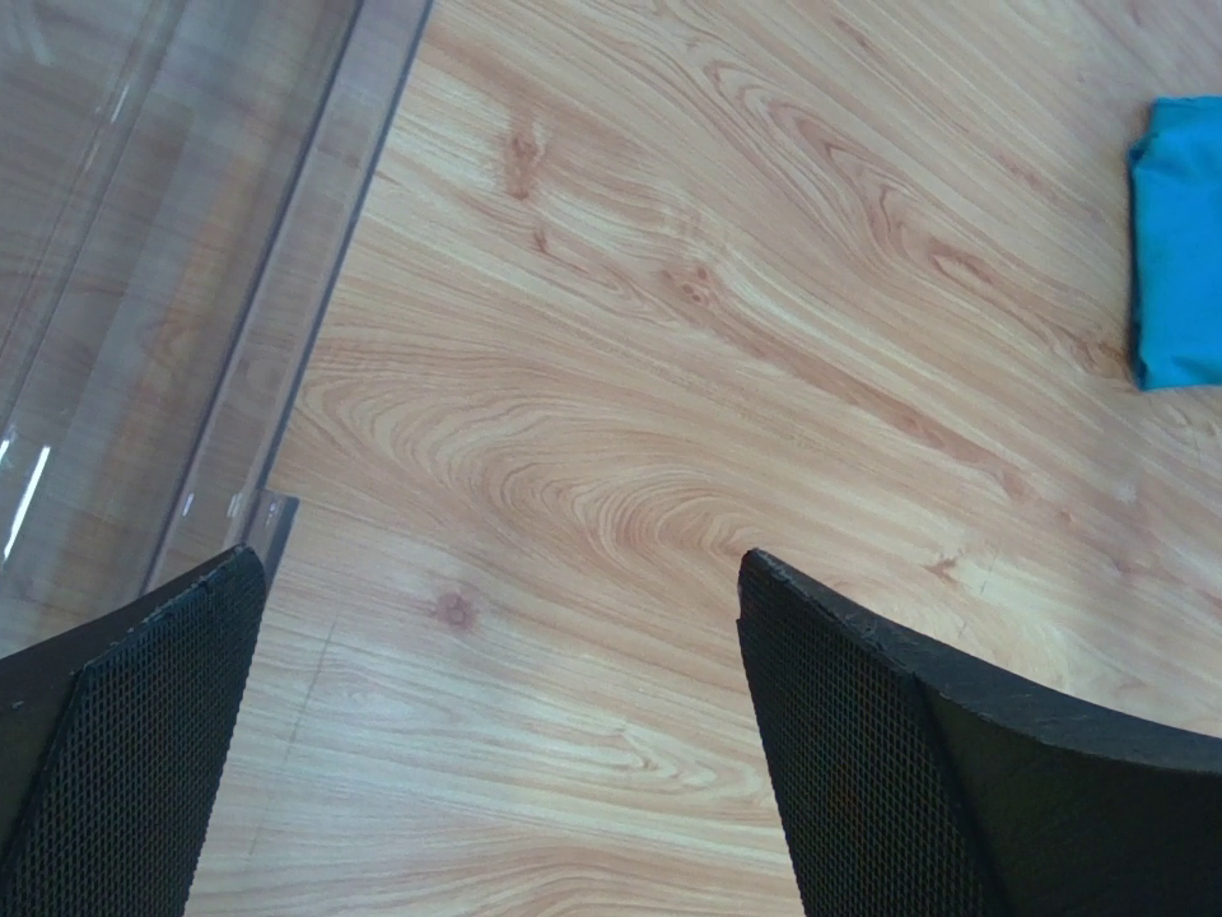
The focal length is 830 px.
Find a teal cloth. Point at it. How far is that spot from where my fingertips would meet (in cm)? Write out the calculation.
Where the fingertips would meet: pixel (498, 572), depth ~ 14.9 cm
Teal cloth: pixel (1218, 154), depth ~ 51.3 cm
Ahead = object depth - fingertip depth = 51.3 - 14.9 = 36.4 cm
Right of the fingertips ~ 45.0 cm
Down from the fingertips ~ -21.4 cm
Straight-line distance = sqrt(ahead**2 + right**2 + down**2) = sqrt(36.4**2 + 45.0**2 + (-21.4)**2) = 61.7 cm
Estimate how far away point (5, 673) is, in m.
0.090
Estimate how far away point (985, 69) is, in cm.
45.9
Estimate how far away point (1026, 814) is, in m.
0.068
